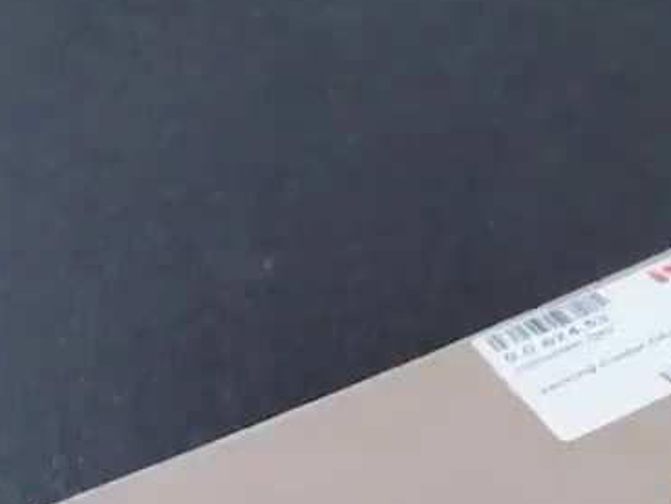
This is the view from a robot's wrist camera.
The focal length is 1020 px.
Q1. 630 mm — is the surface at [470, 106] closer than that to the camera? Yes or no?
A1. yes

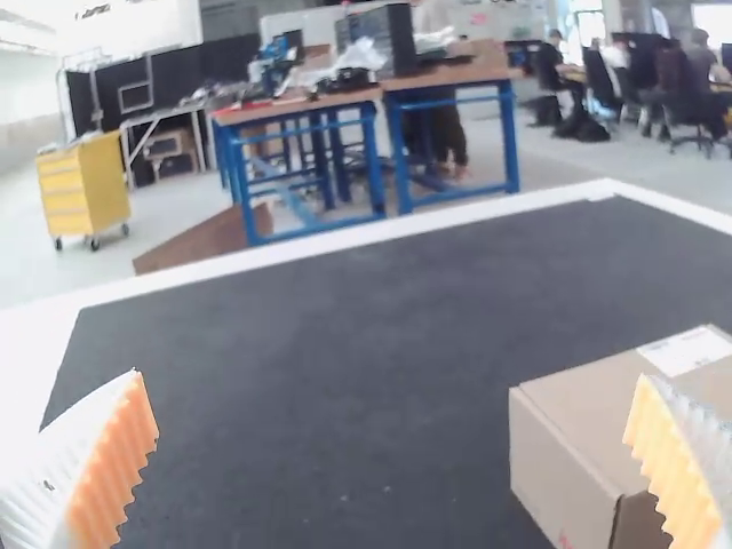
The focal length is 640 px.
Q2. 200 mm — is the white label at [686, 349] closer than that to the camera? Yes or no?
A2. no

